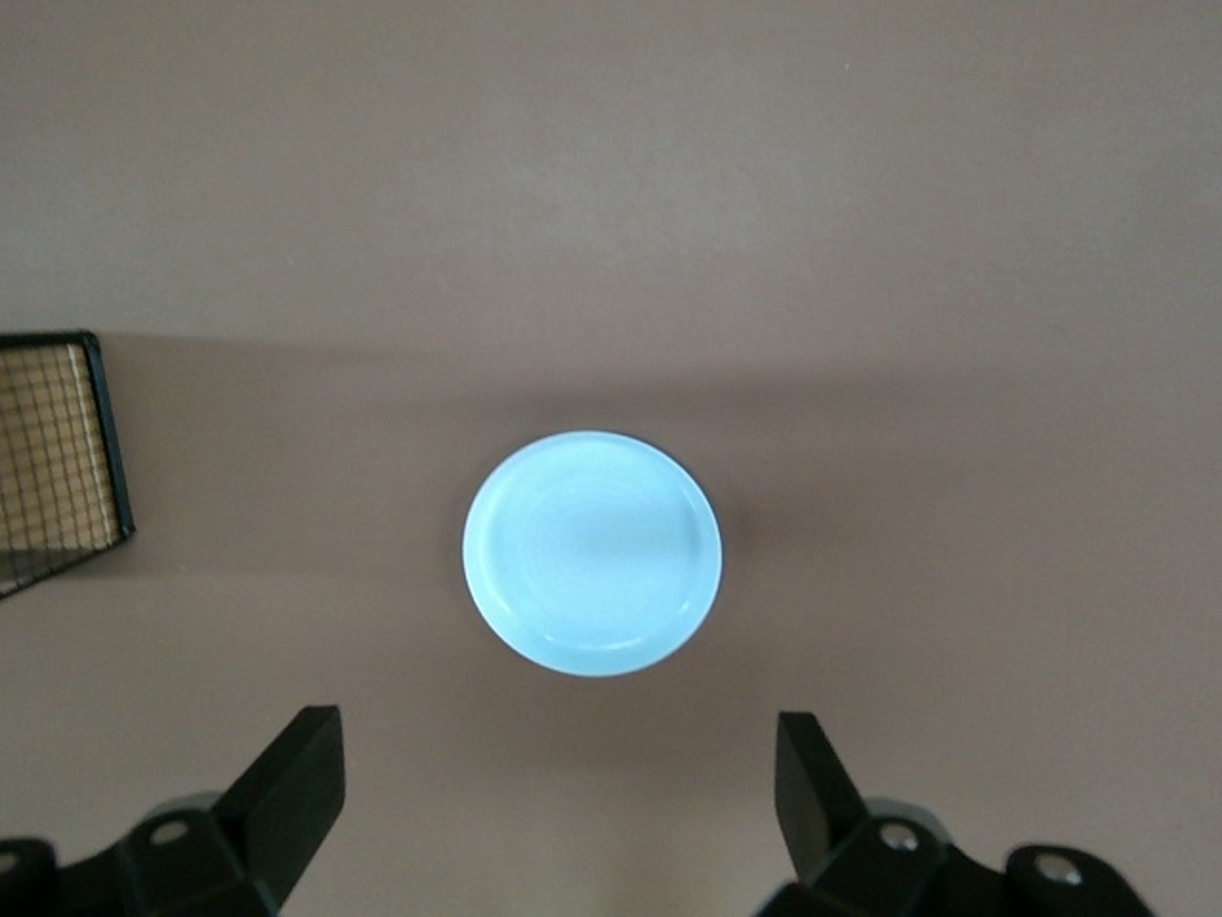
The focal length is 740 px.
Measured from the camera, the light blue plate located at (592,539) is 54 cm away.
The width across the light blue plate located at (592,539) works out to 18 cm.
